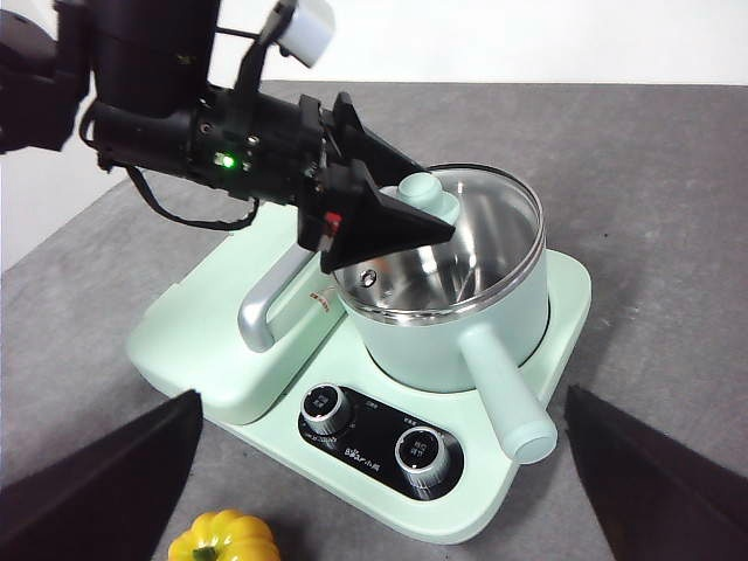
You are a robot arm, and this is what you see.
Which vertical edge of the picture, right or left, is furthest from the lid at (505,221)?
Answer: left
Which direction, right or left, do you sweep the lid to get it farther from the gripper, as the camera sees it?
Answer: right
